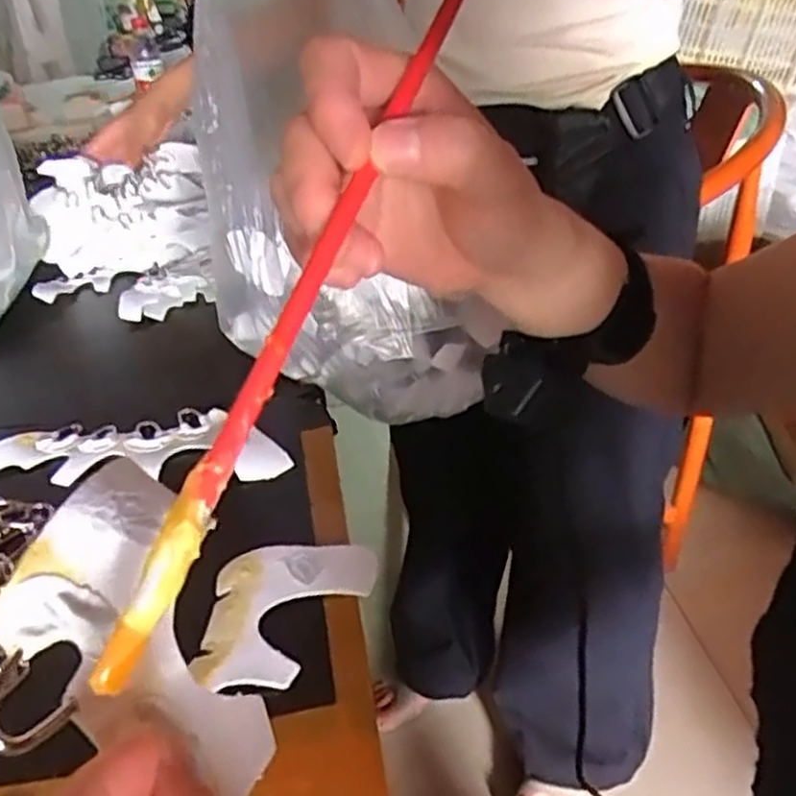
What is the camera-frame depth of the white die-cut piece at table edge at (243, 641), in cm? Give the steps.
Edges: (342, 545), (213, 693)
Real size across the line of sight: about 10.9 cm
Apparent size = sqrt((342 - 213)^2 + (693 - 545)^2) = 196 px
Focal length: about 750 px
Depth = focal length * real size / apparent size = 750 * 10.9 / 196 = 41.7 cm
